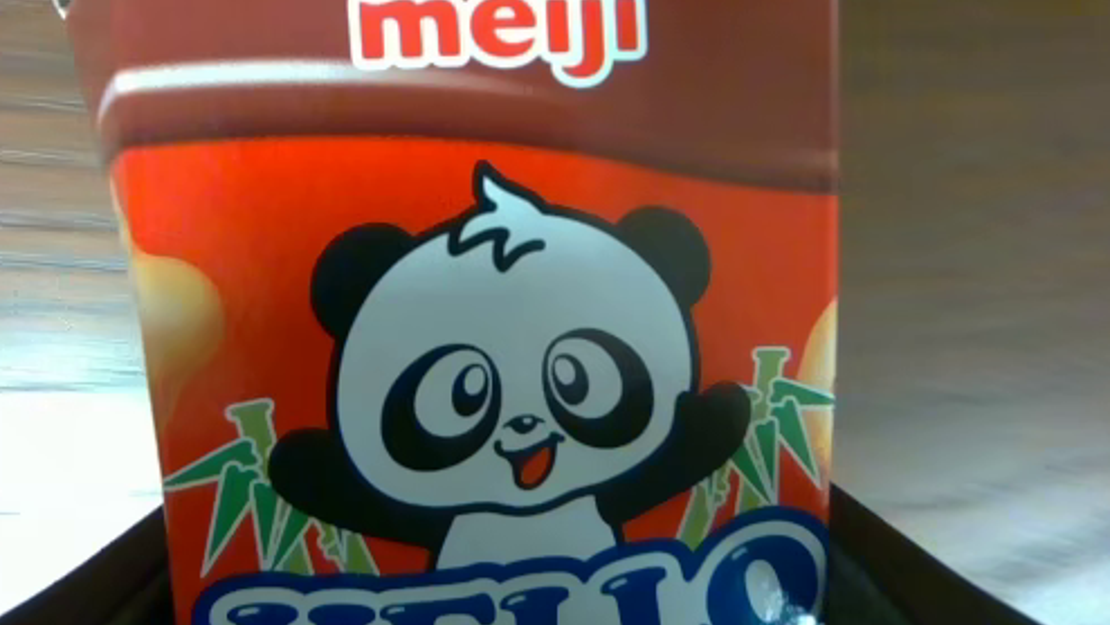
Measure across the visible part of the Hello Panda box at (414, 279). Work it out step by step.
True span ≈ 5.9 cm
Edge pixels: (133, 279), (834, 279)
Span in the image = 834 - 133 = 701 px
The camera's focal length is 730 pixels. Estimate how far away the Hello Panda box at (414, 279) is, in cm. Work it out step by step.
Distance = focal length * true span / span in the image = 730 * 5.9 / 701 = 6.1 cm
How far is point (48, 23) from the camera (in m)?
0.093
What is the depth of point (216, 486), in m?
0.060
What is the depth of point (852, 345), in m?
0.115
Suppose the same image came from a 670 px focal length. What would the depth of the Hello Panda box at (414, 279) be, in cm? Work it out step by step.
Distance = focal length * true span / span in the image = 670 * 5.9 / 701 = 5.6 cm
